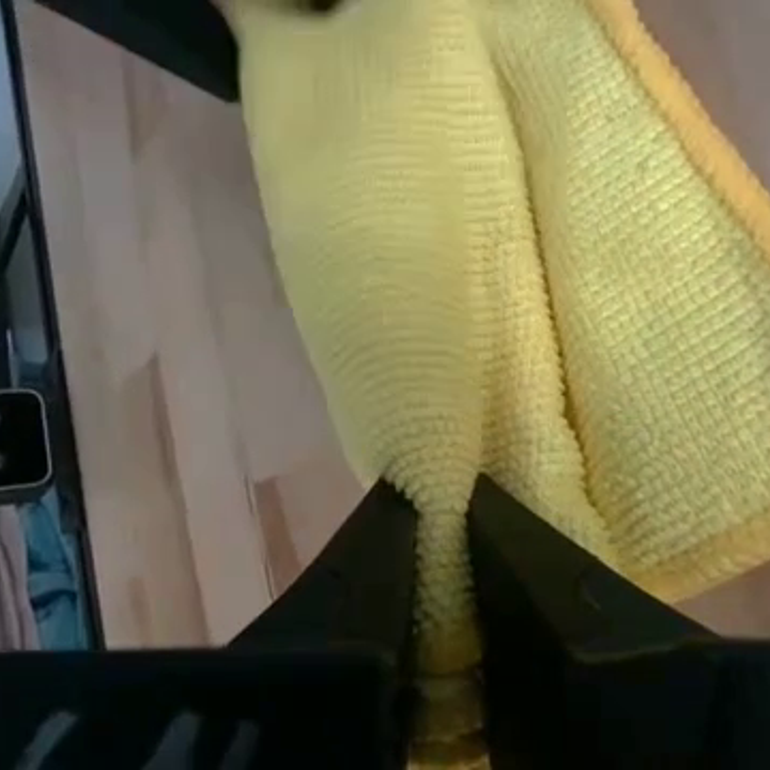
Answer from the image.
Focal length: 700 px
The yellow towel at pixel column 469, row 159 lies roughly 5.6 cm from the fingertips.
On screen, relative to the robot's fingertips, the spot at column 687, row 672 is lower.
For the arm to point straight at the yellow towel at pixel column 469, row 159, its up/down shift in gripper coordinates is 5.1 cm up.
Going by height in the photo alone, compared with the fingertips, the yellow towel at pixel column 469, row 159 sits higher.
